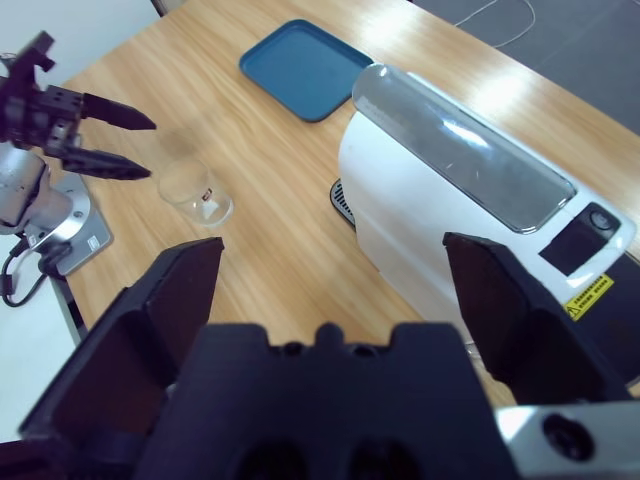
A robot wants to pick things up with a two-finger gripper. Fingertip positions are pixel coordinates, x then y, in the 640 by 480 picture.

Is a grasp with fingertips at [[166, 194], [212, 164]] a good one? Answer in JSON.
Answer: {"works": false, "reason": "finger_hits_object"}

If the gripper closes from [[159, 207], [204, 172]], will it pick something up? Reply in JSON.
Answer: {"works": false, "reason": "off_balance"}

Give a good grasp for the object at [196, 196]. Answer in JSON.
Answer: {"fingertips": [[173, 212], [218, 177]]}

